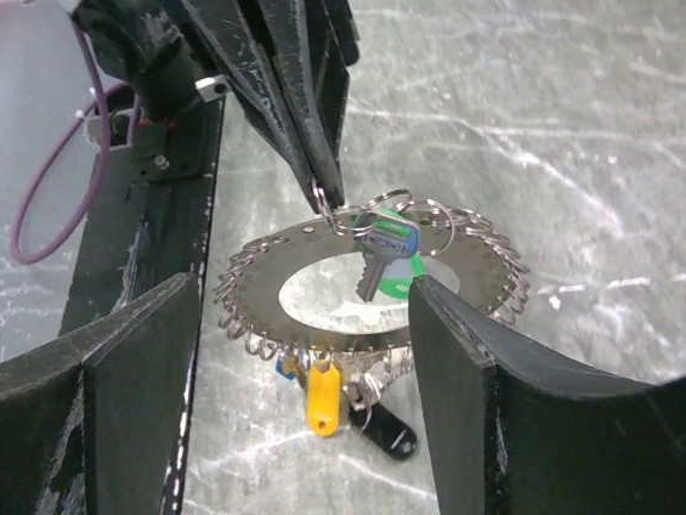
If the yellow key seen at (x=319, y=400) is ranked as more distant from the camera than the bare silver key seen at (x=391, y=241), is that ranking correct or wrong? Correct.
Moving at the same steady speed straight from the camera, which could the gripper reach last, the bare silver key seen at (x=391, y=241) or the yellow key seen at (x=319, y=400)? The yellow key.
